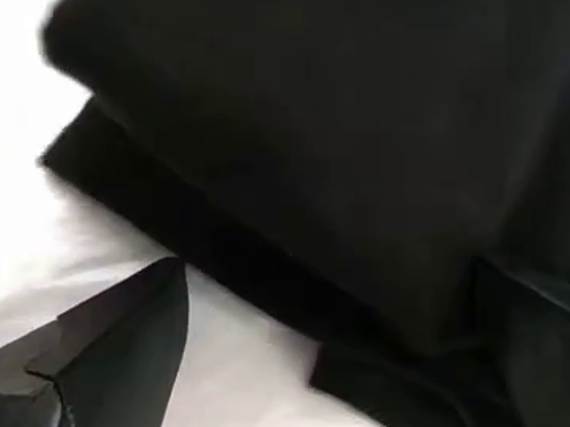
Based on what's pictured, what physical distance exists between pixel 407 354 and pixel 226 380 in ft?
0.14

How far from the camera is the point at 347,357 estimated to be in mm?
119

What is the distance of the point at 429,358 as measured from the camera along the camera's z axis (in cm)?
11.9

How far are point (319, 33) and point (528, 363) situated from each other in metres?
0.08

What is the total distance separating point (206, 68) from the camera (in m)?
0.11

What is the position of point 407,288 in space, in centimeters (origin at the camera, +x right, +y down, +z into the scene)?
(2.7, 1.7, 11.4)

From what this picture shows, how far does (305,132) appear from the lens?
11.2 centimetres

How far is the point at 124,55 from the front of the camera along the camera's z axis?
10.8 cm

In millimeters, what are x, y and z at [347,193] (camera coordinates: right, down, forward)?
(14, -4, 113)

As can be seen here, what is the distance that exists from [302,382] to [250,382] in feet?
0.04

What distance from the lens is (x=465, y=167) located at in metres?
0.12

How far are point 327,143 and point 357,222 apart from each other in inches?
0.74

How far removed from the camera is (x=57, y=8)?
10.8 centimetres

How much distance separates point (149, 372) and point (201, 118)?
0.05 metres

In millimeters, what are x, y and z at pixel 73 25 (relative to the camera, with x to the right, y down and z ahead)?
(-46, -40, 107)

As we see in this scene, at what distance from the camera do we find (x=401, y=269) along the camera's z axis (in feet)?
0.37

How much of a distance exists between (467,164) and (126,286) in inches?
3.06

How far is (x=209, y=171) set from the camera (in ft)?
0.37
